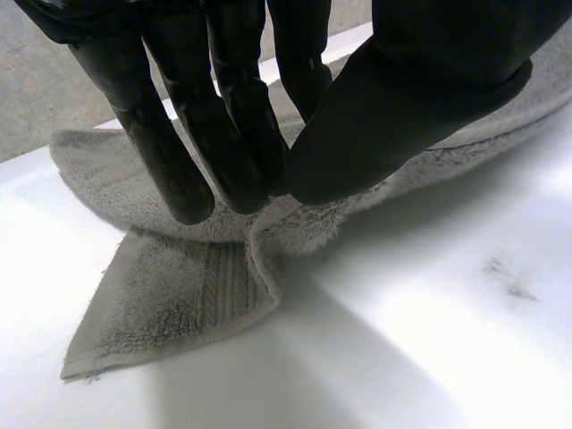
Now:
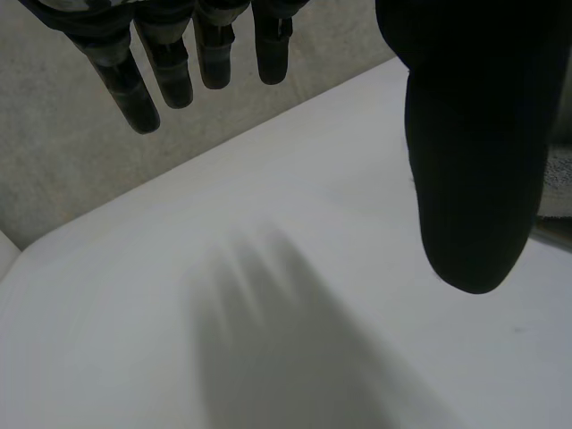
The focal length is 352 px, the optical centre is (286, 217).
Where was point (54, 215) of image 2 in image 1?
out of view
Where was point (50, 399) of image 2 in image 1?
out of view
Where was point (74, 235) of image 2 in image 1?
out of view
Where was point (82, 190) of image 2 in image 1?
out of view
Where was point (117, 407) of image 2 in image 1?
out of view
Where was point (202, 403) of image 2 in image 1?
out of view
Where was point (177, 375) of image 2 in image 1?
out of view
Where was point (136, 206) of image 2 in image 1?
out of view
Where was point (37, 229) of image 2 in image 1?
out of view
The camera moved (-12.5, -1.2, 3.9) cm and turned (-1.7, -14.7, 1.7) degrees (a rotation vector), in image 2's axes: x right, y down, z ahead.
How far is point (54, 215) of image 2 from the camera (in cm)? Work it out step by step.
Same point in image 1: out of view, so can't triangulate
Estimated depth ≈ 58.0 cm
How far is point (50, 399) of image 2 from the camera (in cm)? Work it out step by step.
Same point in image 1: out of view, so can't triangulate
Estimated depth ≈ 29.0 cm
